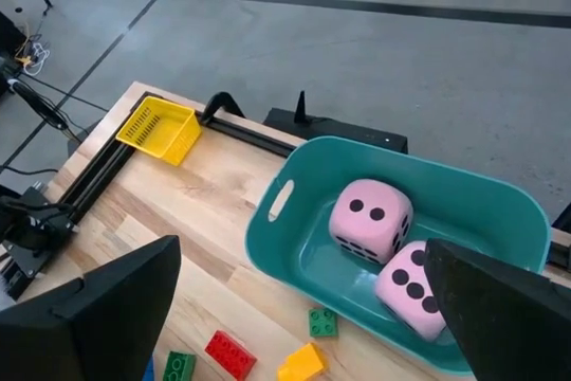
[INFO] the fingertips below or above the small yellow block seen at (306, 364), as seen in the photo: above
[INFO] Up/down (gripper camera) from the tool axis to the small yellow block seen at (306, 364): down
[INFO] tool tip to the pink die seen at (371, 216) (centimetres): 31.4
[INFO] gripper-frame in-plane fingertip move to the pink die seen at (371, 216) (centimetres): 10.6 to the right, 11.3 down
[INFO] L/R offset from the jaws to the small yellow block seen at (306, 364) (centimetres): 2.9 to the right
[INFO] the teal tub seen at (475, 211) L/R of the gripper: right
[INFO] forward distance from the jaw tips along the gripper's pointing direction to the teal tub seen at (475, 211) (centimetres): 25.8
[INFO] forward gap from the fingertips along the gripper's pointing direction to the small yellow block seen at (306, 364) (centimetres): 20.9
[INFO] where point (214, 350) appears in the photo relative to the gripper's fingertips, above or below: below
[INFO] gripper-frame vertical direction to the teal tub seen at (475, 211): down
